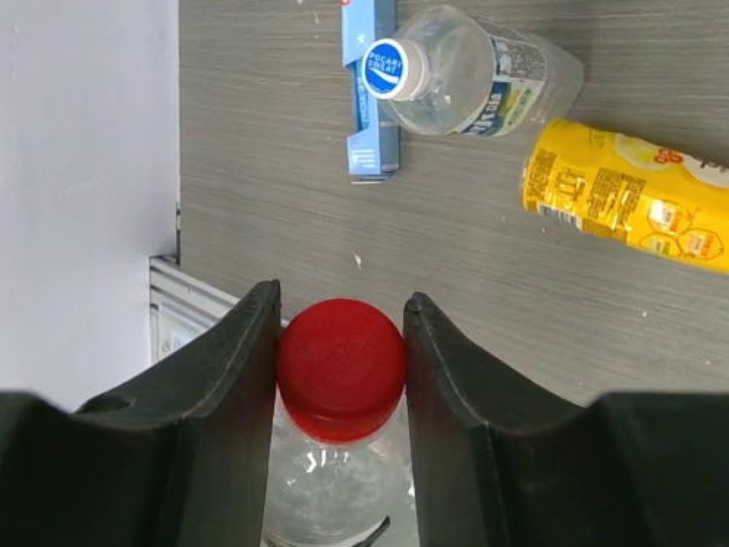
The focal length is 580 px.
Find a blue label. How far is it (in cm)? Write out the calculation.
Position in the image: (385, 65)
Opposite edges: (378, 94), (388, 44)
Size in the image = sqrt((388 - 378)^2 + (94 - 44)^2) = 51 px
Physical size ≈ 2.5 cm
Distance from the camera = focal length * physical size / size in the image = 580 * 2.5 / 51 = 28.4 cm
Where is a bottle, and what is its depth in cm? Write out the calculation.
Position in the image: (456, 74)
Opposite edges: (452, 132), (488, 24)
Size in the image = sqrt((488 - 452)^2 + (132 - 24)^2) = 114 px
Physical size ≈ 6.1 cm
Distance from the camera = focal length * physical size / size in the image = 580 * 6.1 / 114 = 31.0 cm
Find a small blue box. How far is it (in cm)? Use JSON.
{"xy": [368, 8], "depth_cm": 48.8}
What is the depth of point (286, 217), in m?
0.64
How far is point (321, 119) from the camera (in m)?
0.59
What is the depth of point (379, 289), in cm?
57.2
